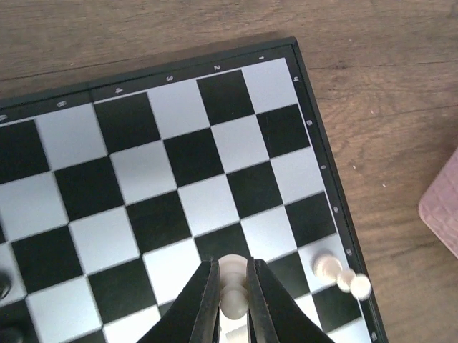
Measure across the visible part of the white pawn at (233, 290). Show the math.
True size ~ 2.1 cm
Endpoints: (233, 254), (234, 319)
Size in the image = sqrt((234 - 233)**2 + (319 - 254)**2) = 65 px
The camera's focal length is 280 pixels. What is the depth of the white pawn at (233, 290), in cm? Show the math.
Distance = focal length * true size / size in the image = 280 * 2.1 / 65 = 9.0 cm
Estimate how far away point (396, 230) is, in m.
0.225
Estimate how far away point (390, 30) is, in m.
0.233
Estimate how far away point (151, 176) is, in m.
0.171
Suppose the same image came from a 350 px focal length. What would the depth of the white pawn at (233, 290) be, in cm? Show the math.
Distance = focal length * true size / size in the image = 350 * 2.1 / 65 = 11.3 cm
